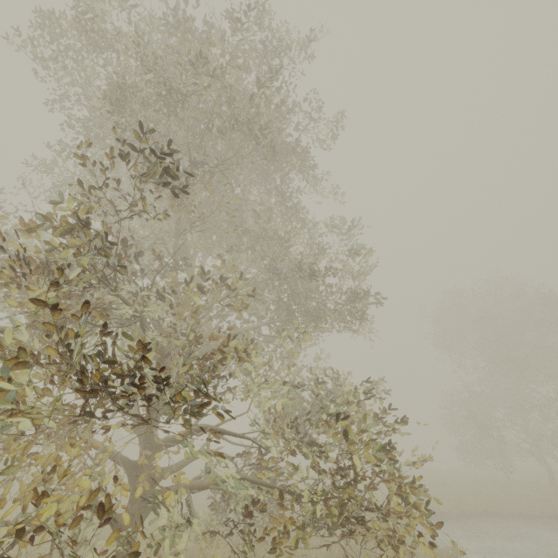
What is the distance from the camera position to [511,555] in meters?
10.7

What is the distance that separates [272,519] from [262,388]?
77.1 inches

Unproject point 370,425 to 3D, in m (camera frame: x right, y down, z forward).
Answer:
(1.15, 1.84, 3.50)

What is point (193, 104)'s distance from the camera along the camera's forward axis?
7406 mm

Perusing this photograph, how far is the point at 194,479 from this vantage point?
5.89m

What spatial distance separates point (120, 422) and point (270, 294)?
6.12m

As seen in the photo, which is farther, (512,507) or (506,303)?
(506,303)

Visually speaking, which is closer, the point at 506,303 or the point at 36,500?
the point at 36,500

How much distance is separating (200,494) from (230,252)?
50.4ft

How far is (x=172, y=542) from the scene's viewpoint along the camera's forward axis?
3828 millimetres

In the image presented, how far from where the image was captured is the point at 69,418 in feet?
8.10

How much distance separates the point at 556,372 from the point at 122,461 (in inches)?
1113

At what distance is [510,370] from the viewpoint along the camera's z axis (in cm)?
2047

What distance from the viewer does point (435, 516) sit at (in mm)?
15039

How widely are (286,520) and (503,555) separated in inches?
494

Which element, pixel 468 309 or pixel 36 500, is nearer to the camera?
pixel 36 500

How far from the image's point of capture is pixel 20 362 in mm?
2143

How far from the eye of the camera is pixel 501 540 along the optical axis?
12109mm

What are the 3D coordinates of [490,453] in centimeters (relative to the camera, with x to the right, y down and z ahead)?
(1527, 1263, 2016)

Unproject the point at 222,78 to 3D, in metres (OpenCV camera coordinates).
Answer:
(-1.17, -4.20, 5.83)

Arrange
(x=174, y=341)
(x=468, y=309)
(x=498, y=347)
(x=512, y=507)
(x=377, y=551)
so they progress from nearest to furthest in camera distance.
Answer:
(x=174, y=341), (x=377, y=551), (x=512, y=507), (x=498, y=347), (x=468, y=309)

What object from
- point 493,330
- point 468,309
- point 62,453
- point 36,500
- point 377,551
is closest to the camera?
point 36,500
